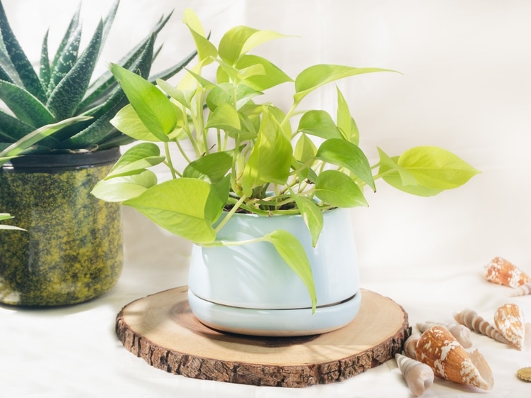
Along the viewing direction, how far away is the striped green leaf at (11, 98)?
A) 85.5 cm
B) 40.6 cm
A)

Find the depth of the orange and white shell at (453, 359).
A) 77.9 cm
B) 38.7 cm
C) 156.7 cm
A)

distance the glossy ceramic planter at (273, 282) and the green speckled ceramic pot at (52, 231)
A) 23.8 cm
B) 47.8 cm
A)

